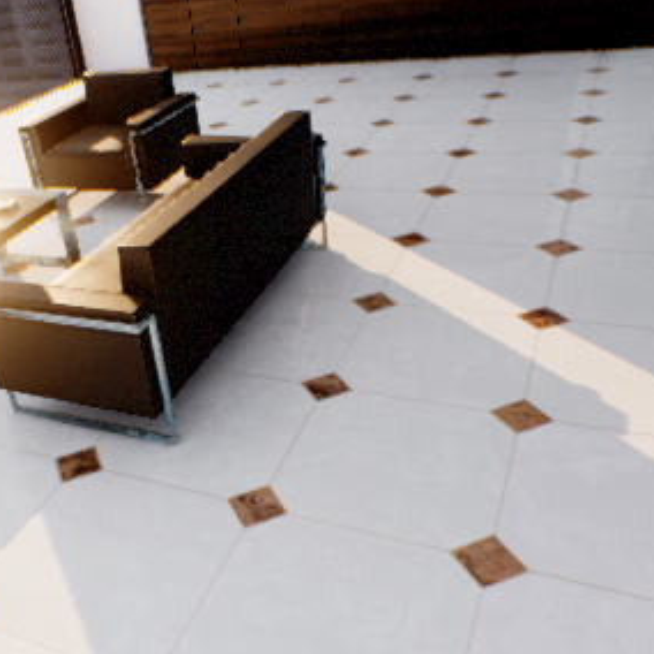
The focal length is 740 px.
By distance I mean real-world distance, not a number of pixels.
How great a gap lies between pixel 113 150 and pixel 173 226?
8.20 ft

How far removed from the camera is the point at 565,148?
5.47 m

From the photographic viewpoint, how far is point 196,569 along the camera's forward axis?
2.25 metres

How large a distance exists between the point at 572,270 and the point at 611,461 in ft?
4.75

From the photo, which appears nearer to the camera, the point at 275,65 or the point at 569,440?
the point at 569,440

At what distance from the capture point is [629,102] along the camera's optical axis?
6273 millimetres

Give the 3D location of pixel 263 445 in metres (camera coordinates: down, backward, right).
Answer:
(0.46, -2.78, -0.26)

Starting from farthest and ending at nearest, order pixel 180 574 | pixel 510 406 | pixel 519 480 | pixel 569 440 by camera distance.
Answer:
pixel 510 406, pixel 569 440, pixel 519 480, pixel 180 574

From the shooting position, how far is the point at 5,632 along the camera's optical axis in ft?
6.65

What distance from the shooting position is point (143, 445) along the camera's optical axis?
9.18 ft

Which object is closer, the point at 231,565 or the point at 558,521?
the point at 231,565

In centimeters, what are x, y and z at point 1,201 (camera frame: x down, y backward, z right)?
(-71, -398, -186)

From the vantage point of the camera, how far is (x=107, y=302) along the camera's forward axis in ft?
8.27

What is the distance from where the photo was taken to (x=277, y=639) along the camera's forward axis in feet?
6.65

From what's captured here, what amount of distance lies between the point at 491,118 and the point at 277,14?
341 centimetres

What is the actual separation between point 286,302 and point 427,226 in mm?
1135

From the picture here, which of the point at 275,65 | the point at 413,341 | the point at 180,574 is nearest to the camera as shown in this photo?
the point at 180,574

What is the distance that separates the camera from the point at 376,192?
503 cm

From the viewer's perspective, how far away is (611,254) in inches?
159

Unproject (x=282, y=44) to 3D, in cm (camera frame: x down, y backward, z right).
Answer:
(-315, -860, -58)

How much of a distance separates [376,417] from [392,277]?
1.20 metres

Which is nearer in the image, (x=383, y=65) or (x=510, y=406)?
(x=510, y=406)

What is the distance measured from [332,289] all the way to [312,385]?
0.87 metres
